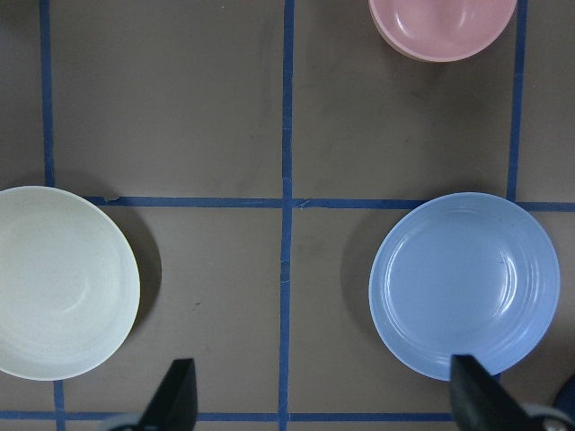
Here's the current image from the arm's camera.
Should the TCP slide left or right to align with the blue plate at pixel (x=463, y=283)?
Right

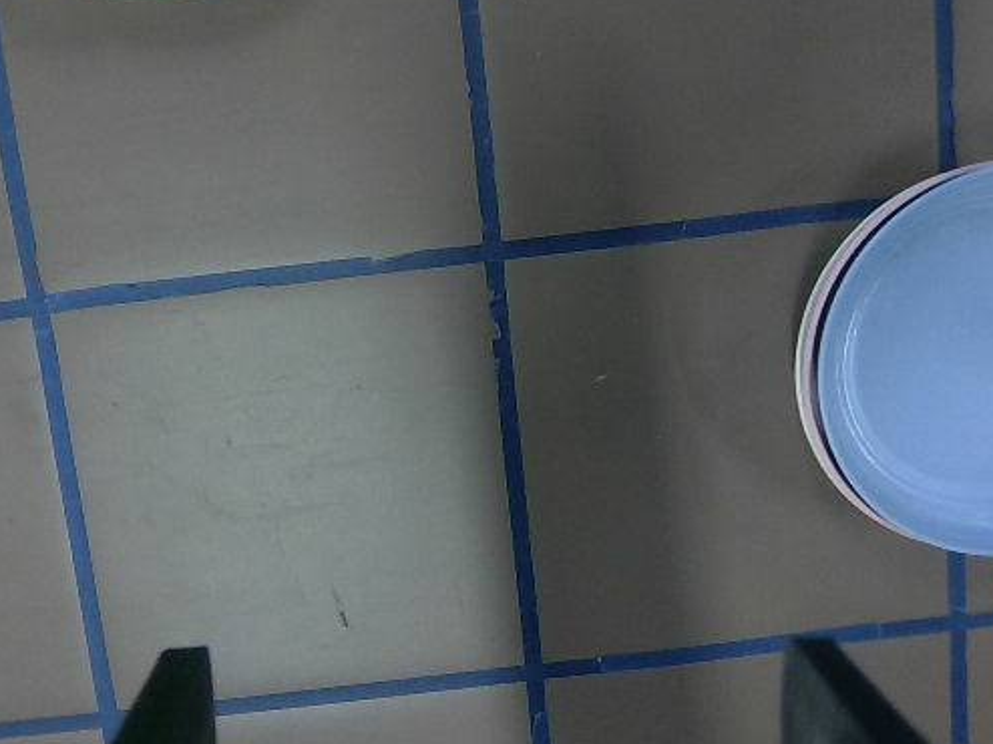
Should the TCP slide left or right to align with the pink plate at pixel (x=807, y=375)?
Right

